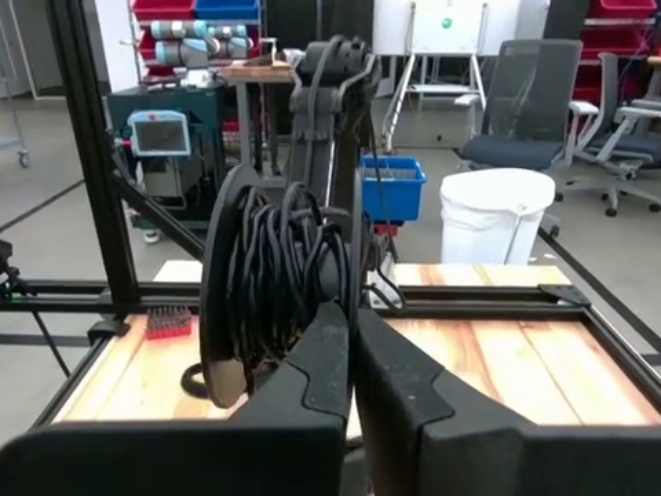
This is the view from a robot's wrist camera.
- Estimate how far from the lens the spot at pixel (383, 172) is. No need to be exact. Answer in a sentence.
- Seen from the camera, the spot at pixel (383, 172) lies at a depth of 220cm.
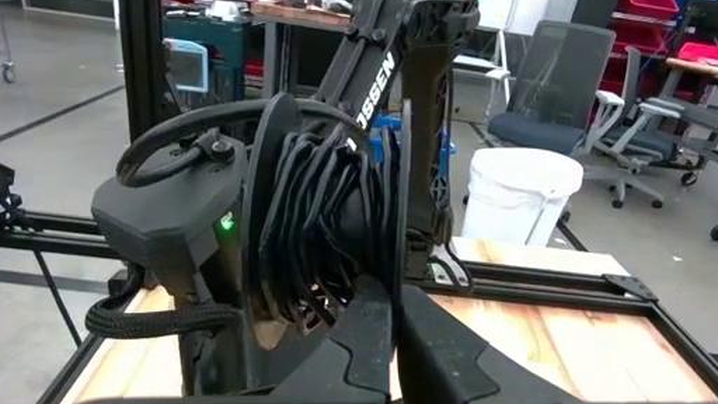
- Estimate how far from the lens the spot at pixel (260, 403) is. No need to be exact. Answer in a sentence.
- Seen from the camera, the spot at pixel (260, 403) lies at a depth of 3cm.
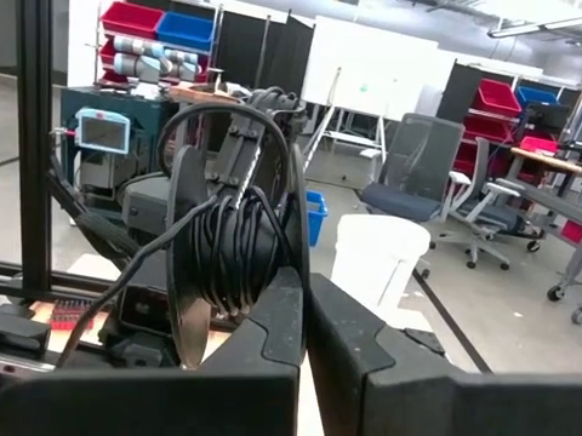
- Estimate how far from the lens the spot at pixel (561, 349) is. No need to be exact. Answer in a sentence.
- Seen from the camera, the spot at pixel (561, 349) lies at a depth of 240cm.
